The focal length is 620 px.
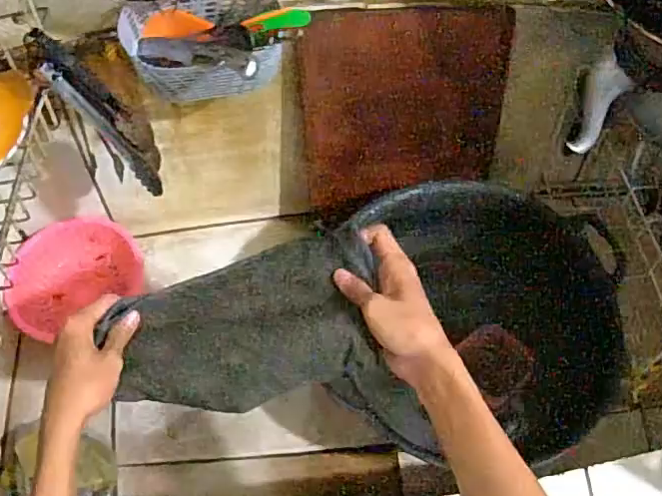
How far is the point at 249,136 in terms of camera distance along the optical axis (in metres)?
0.89

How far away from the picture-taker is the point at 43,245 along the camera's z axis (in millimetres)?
907

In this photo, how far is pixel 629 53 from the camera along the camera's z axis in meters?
0.70

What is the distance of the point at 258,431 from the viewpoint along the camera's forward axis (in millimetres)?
825

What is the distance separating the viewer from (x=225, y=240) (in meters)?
1.01

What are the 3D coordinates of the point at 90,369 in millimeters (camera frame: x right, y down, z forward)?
(-197, 98, 469)

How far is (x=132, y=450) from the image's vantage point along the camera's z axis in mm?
806

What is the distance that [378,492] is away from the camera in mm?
791

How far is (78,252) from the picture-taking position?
0.93 meters

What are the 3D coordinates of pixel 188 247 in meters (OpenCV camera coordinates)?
(-0.238, -0.004, 1.012)

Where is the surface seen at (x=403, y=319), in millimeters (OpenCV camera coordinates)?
(59, 57, 495)

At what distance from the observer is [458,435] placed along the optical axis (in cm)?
45.2
